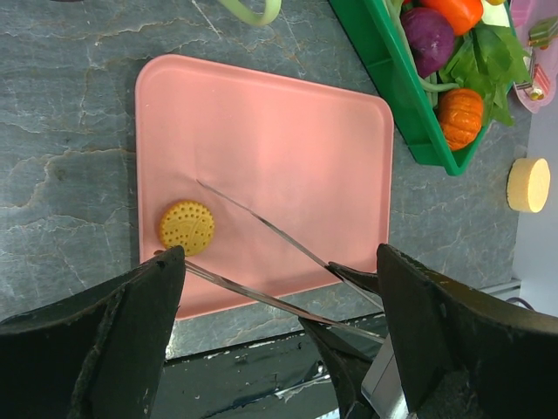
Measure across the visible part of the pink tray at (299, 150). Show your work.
Real size: about 20.4 cm
Opposite edges: (237, 281), (279, 76)
Apparent size = sqrt((279 - 237)^2 + (281 - 76)^2) = 209 px
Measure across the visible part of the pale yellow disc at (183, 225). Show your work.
Real size: about 4.7 cm
Opposite edges: (162, 218), (213, 236)
Apparent size = sqrt((213 - 162)^2 + (236 - 218)^2) = 54 px
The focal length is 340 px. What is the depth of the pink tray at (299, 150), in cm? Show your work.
Distance = focal length * real size / apparent size = 340 * 20.4 / 209 = 33.2 cm
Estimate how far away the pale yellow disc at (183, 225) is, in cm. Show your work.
Distance = focal length * real size / apparent size = 340 * 4.7 / 54 = 29.6 cm
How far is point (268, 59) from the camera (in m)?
0.333
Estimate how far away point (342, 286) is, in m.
0.427
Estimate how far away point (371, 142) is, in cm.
42.6
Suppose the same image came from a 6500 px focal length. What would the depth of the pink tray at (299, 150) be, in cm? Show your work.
Distance = focal length * real size / apparent size = 6500 * 20.4 / 209 = 634.4 cm
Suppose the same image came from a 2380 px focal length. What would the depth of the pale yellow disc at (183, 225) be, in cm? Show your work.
Distance = focal length * real size / apparent size = 2380 * 4.7 / 54 = 207.1 cm
